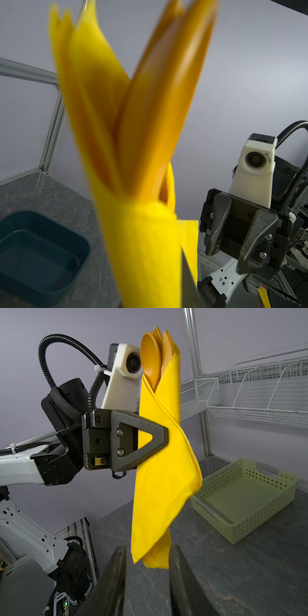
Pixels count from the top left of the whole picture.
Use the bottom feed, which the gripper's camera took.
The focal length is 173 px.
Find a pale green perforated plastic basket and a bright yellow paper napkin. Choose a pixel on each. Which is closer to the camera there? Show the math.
Pale green perforated plastic basket: pixel (244, 499), depth: about 62.1 cm
Bright yellow paper napkin: pixel (164, 473), depth: about 15.2 cm
Depths: 15.2 < 62.1
Closer to the camera: bright yellow paper napkin
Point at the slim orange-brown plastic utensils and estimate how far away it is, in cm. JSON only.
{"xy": [151, 353], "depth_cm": 16.6}
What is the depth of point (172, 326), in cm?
75.8
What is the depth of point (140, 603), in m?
0.440
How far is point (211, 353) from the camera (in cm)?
74.4
